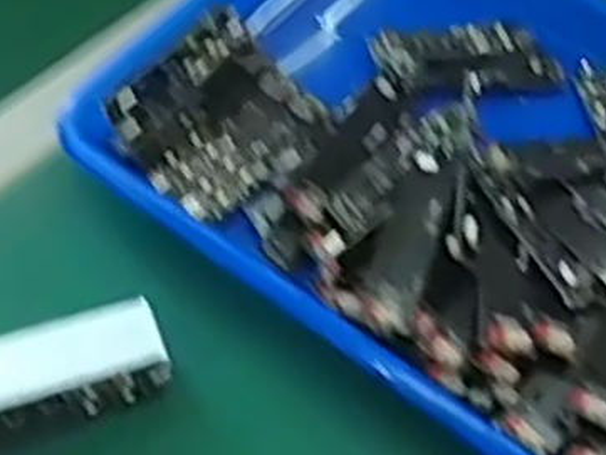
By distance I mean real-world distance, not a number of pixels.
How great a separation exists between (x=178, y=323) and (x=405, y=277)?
0.100m

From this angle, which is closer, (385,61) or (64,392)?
(64,392)

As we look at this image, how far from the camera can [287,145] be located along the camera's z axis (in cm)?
51.5

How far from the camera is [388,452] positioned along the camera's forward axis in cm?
45.2

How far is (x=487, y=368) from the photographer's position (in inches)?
17.47

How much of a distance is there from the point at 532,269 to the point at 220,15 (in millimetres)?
208

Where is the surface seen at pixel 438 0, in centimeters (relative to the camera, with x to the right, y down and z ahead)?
(7.6, -12.7, 58.0)

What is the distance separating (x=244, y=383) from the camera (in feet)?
1.509

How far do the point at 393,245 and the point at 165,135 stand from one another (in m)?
0.130

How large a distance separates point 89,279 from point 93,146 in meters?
0.064

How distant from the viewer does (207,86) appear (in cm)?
52.8

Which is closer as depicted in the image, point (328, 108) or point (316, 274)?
point (316, 274)

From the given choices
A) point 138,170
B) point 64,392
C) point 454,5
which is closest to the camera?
point 64,392

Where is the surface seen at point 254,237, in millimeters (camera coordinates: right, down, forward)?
(-22, 4, 491)

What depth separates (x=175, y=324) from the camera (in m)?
0.465

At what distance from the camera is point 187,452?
451 millimetres

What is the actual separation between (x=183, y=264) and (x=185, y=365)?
44mm

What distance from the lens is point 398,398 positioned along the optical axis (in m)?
0.451

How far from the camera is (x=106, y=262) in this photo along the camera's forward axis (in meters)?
0.480

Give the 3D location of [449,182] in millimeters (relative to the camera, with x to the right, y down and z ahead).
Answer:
(66, -20, 471)

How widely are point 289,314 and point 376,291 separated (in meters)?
0.039

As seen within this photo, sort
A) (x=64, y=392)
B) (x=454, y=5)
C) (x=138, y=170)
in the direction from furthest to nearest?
(x=454, y=5) > (x=138, y=170) > (x=64, y=392)
